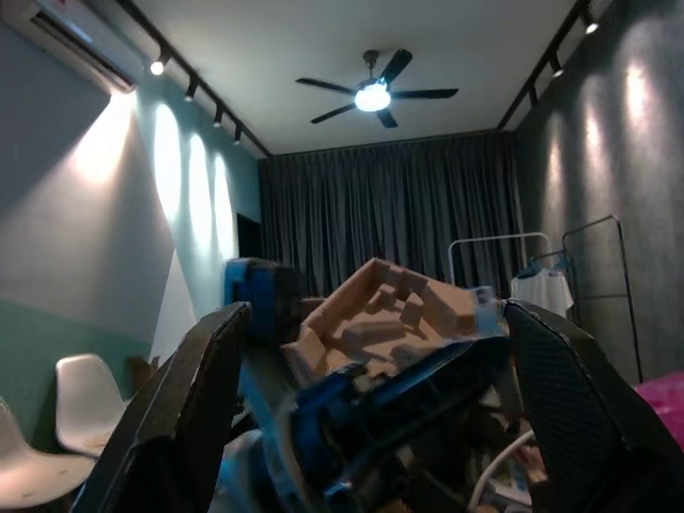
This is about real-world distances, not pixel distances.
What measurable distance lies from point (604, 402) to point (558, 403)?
13 millimetres

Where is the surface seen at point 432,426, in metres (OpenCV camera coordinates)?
(0.035, 0.068, 0.162)

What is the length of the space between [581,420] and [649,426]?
0.01m

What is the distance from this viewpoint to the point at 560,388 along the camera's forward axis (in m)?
0.08

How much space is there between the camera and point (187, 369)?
0.252 ft

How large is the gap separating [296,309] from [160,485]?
0.545ft

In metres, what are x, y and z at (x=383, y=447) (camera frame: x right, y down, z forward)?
(0.016, 0.074, 0.158)

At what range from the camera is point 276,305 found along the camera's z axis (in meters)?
0.20

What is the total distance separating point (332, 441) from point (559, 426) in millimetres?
95

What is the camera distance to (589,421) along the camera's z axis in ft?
0.24

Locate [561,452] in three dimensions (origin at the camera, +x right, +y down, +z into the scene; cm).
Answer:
(4.2, 3.9, 8.1)

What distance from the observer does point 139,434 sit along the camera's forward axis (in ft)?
0.22

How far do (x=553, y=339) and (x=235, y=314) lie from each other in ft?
0.22

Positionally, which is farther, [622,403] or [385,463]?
[385,463]

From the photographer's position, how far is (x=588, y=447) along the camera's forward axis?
0.07 metres

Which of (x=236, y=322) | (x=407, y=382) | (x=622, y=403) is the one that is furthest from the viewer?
(x=407, y=382)

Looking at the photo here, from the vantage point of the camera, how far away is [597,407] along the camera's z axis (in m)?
0.07

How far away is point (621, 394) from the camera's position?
0.07 m

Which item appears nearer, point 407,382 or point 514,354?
point 514,354

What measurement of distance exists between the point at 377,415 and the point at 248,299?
0.08m

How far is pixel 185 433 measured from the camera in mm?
69

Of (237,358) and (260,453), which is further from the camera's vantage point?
(260,453)

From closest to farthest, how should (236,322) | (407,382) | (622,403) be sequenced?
(622,403) → (236,322) → (407,382)
